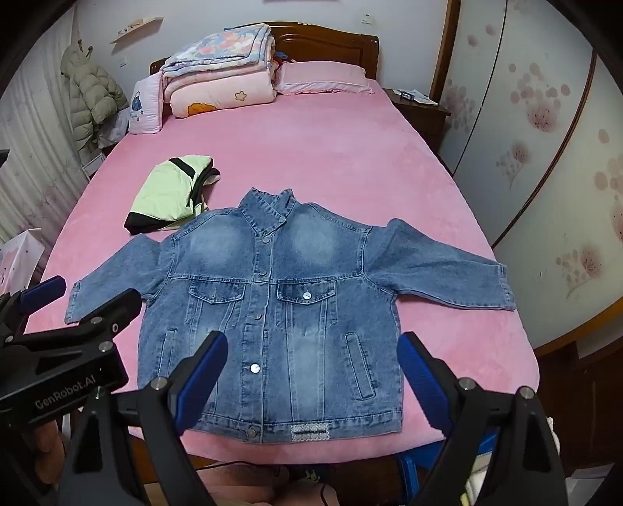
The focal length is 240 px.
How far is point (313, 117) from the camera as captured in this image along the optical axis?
985 millimetres

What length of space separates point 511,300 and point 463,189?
4.419 feet

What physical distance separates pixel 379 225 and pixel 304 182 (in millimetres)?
271

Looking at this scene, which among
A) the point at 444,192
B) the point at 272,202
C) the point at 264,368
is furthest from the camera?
the point at 444,192

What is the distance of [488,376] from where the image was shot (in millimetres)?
371

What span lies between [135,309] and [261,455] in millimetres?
370

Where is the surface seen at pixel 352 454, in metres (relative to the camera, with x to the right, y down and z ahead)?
(0.071, 0.331, 0.325)

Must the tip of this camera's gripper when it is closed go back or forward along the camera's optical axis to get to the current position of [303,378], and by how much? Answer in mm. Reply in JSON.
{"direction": "forward", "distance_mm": 262}

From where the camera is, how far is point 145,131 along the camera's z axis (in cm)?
100.1

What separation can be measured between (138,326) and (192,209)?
0.34 meters

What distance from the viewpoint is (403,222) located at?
1.739 ft

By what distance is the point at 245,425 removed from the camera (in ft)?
1.10

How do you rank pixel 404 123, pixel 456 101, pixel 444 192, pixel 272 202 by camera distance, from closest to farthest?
pixel 272 202
pixel 444 192
pixel 404 123
pixel 456 101

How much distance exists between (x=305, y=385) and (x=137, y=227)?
64.5 centimetres

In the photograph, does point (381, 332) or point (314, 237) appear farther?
point (314, 237)

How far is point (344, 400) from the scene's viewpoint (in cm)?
37.0

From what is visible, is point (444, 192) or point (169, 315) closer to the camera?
point (169, 315)

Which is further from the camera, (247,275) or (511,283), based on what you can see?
(511,283)

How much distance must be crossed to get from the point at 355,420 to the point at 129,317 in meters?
0.38

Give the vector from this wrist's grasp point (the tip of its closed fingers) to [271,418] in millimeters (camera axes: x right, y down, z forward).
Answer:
(-71, 221, 217)

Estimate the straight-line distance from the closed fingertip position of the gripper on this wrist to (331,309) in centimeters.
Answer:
34.9

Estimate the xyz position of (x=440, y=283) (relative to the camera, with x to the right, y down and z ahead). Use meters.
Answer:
(0.300, 0.037, 0.502)

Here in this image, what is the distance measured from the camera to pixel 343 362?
1.336ft

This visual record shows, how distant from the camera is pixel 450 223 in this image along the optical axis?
2.035 feet

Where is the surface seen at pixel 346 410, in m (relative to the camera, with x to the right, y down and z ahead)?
(0.060, 0.247, 0.360)

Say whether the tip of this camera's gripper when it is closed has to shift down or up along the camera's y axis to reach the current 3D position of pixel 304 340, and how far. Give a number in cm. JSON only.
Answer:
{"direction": "down", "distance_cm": 9.6}

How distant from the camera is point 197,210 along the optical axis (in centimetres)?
59.7
